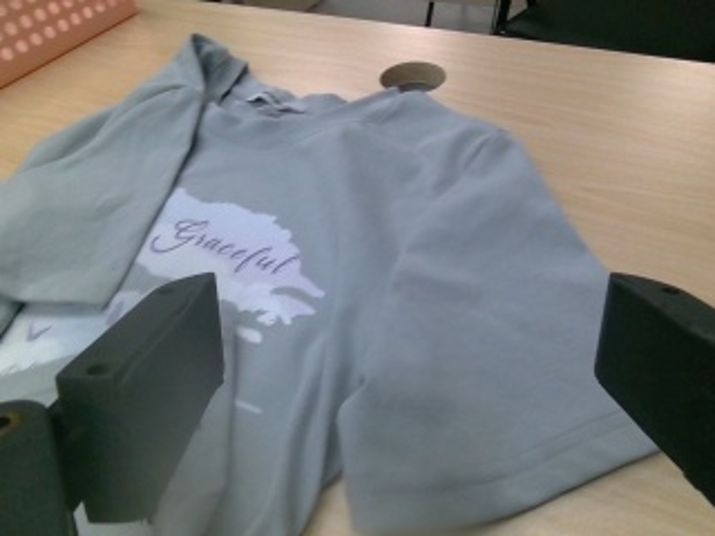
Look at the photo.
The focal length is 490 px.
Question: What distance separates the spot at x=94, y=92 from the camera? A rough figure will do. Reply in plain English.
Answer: 40 centimeters or so.

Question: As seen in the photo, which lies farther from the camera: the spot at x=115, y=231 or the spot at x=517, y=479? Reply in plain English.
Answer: Looks like the spot at x=115, y=231.

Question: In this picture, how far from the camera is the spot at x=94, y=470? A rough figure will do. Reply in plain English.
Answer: It's 6 centimeters away.

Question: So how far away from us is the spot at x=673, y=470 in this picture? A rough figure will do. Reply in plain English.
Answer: Around 16 centimeters.

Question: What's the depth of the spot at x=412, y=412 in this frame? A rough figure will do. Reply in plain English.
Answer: Close to 16 centimeters.

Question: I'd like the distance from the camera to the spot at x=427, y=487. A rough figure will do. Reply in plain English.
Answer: It's roughly 15 centimeters from the lens.

